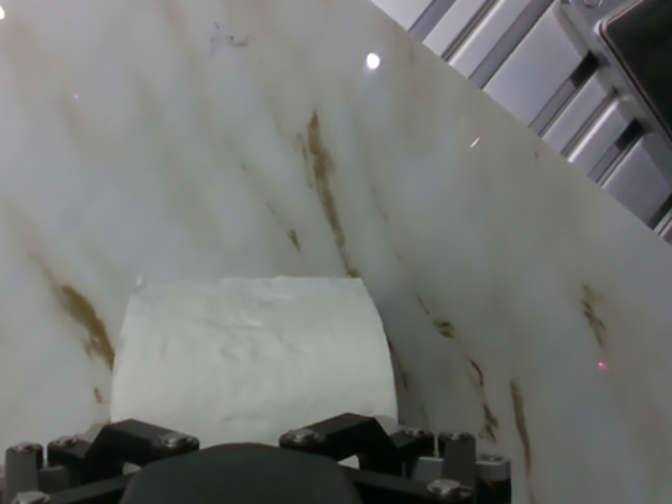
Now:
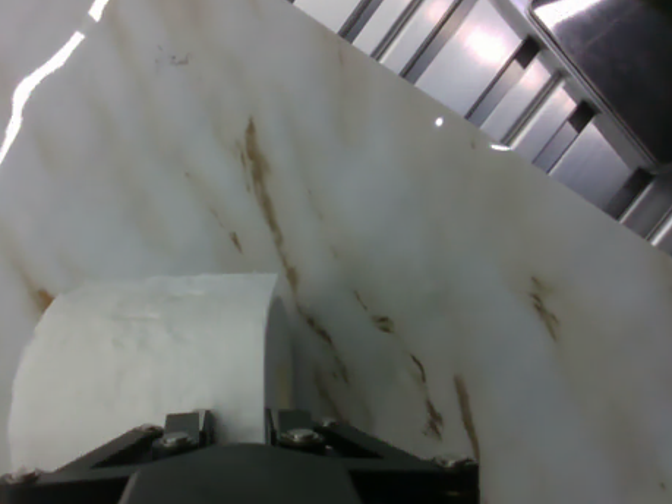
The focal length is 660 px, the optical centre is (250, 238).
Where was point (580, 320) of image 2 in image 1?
[625, 327]
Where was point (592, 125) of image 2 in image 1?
[640, 143]
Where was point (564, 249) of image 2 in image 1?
[614, 260]
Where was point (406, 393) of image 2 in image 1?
[463, 397]
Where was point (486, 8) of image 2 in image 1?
[550, 21]
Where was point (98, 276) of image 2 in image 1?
[136, 272]
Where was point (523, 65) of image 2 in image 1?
[576, 80]
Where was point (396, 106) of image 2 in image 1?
[463, 111]
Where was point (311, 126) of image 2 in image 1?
[377, 125]
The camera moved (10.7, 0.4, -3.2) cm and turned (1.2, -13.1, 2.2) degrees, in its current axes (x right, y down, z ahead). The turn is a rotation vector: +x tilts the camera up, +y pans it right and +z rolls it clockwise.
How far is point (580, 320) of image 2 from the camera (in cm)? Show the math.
Match in image 1: (625, 327)
Lens distortion: small
Without the rotation = (625, 327) rotated by (-1.2, 13.1, -2.2) degrees = (865, 338)
Parallax in x = 865 − 580 = 285 px
Pixels from centre = 865 − 250 = 615 px
Depth = (focal length × move right − pixels from centre × move ahead) / parallax = (660 × 10.7 − 615 × (-3.2)) / 285 = (7062 − (-1968)) / 285 = 9030 / 285 = 31.7 cm
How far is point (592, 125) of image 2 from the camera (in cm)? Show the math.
Match in image 1: (640, 143)
Lens distortion: small
Without the rotation = (640, 143) rotated by (-1.2, 13.1, -2.2) degrees = (873, 120)
Parallax in x = 873 − 592 = 281 px
Pixels from centre = 873 − 250 = 623 px
Depth = (focal length × move right − pixels from centre × move ahead) / parallax = (660 × 10.7 − 623 × (-3.2)) / 281 = (7062 − (-1993.6)) / 281 = 9055.6 / 281 = 32.2 cm
